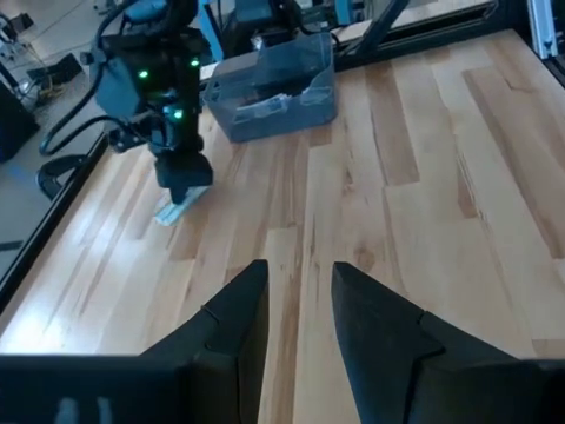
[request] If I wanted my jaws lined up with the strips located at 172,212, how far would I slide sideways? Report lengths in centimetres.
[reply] I'd say 14.6 centimetres left.
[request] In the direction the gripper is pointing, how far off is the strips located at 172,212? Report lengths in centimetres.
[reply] Around 39.2 centimetres forward.
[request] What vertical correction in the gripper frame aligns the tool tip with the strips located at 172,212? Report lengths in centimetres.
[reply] Move the gripper 11.8 centimetres down.
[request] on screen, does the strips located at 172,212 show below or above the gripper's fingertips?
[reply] In the picture, the strips located at 172,212 is above the gripper's fingertips.
